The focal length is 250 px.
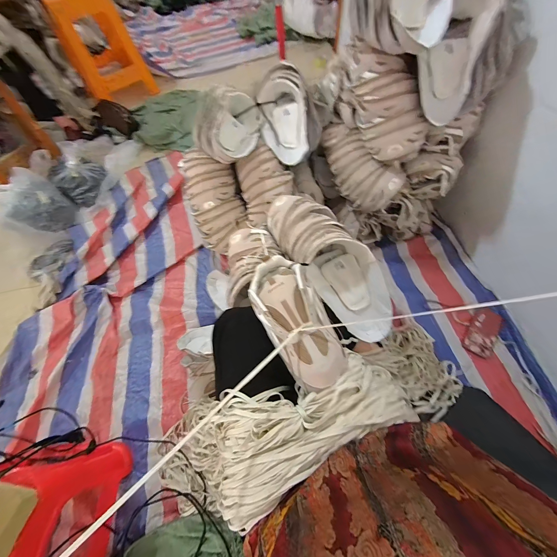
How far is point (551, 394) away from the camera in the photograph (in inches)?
26.13

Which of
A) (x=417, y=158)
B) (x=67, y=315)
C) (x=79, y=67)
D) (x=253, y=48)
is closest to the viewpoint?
(x=417, y=158)

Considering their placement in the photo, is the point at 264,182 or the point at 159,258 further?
the point at 159,258

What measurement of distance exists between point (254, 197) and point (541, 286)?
86.2cm

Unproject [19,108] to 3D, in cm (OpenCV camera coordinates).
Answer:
(-113.0, -74.1, 109.0)

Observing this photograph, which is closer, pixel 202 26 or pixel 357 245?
pixel 357 245

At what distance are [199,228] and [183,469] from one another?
2.189ft

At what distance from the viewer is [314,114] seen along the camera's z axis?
2.570ft

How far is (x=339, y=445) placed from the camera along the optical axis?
368 mm

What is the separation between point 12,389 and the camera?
2.523 ft

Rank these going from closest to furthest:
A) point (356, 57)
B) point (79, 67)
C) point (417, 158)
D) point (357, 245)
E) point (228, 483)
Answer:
point (228, 483) → point (357, 245) → point (356, 57) → point (417, 158) → point (79, 67)

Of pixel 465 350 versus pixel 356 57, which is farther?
pixel 465 350

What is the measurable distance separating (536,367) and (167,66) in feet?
7.917

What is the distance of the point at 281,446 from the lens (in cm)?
37.8

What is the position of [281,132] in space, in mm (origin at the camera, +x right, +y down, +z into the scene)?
(9, -472, 811)

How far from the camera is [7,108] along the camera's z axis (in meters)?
1.071

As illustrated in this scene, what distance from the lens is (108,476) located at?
2.028ft

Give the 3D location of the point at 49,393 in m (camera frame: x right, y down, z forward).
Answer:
(-0.681, 0.342, 0.745)

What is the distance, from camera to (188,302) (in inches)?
34.80

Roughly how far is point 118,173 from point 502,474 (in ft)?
5.127

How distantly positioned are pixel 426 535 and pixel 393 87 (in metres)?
0.785

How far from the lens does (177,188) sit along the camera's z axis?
1.085 m

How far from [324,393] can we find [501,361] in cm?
66.3
